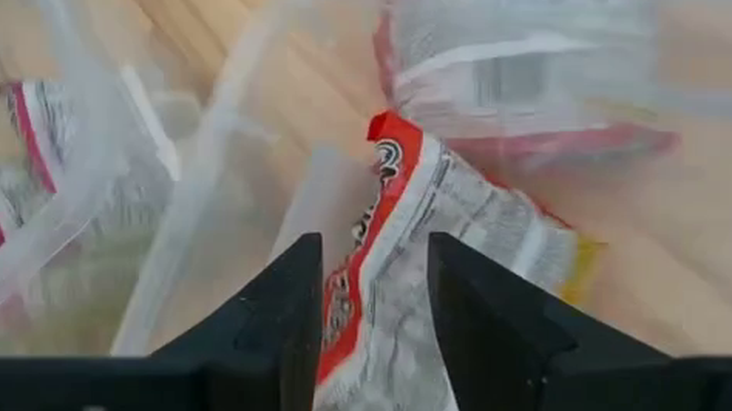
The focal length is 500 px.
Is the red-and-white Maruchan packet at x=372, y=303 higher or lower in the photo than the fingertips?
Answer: lower
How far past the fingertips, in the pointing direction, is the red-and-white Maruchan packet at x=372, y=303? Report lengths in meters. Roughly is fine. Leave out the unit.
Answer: 0.05
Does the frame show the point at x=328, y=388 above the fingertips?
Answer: no
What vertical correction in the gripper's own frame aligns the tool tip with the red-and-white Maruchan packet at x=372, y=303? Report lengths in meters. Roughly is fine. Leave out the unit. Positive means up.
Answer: -0.05
